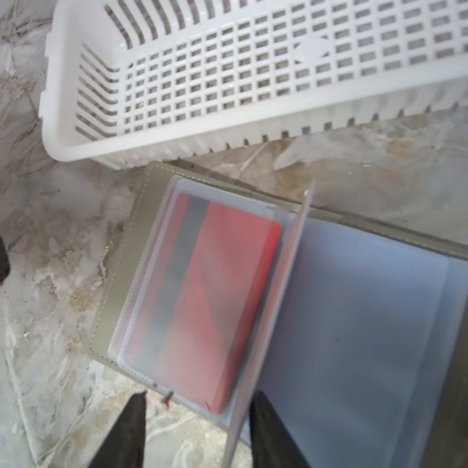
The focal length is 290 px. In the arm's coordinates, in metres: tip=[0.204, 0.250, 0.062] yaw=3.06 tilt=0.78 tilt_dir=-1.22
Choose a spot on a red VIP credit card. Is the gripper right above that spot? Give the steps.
Red VIP credit card: at (190, 332)
Where the gripper would land: (234, 383)
Gap right in the image ≈ -0.020 m
Gap up in the image ≈ 0.020 m
Image right, in the arm's axes = (cos(yaw), sin(yaw)) = (cos(3.06), sin(3.06)) = (-0.997, 0.082)
Image up, in the arm's axes = (-sin(yaw), cos(yaw)) = (-0.082, -0.997)
Move = gap right × image right + gap up × image up = -0.020 × (-0.997, 0.082) + 0.020 × (-0.082, -0.997) = (0.018, -0.022) m
New position = tip + move = (0.204, 0.250) + (0.018, -0.022) = (0.222, 0.228) m
Length of the move = √(0.018² + (-0.022)²) = 0.028 m
Lined up (within 0.02 m)? 0.028 ≥ 0.02, so no
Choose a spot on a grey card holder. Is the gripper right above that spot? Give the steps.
Grey card holder: at (371, 382)
Where the gripper would land: (234, 383)
Gap right in the image ≈ 0.056 m
Gap up in the image ≈ 0.004 m
Image right, in the arm's axes = (cos(yaw), sin(yaw)) = (cos(3.06), sin(3.06)) = (-0.997, 0.082)
Image up, in the arm's axes = (-sin(yaw), cos(yaw)) = (-0.082, -0.997)
Move = gap right × image right + gap up × image up = 0.056 × (-0.997, 0.082) + 0.004 × (-0.082, -0.997) = (-0.056, 0.001) m
New position = tip + move = (0.204, 0.250) + (-0.056, 0.001) = (0.148, 0.251) m
Length of the move = √((-0.056)² + 0.001²) = 0.056 m
Lined up (within 0.02 m)? 0.056 ≥ 0.02, so no
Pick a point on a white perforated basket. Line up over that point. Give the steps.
White perforated basket: at (190, 67)
Where the gripper would land: (234, 383)
Gap right in the image ≈ -0.022 m
Gap up in the image ≈ 0.162 m
Image right, in the arm's axes = (cos(yaw), sin(yaw)) = (cos(3.06), sin(3.06)) = (-0.997, 0.082)
Image up, in the arm's axes = (-sin(yaw), cos(yaw)) = (-0.082, -0.997)
Move = gap right × image right + gap up × image up = -0.022 × (-0.997, 0.082) + 0.162 × (-0.082, -0.997) = (0.009, -0.163) m
New position = tip + move = (0.204, 0.250) + (0.009, -0.163) = (0.213, 0.087) m
Length of the move = √(0.009² + (-0.163)²) = 0.163 m
Lined up before moving (within 0.02 m)? 0.163 ≥ 0.02, so no
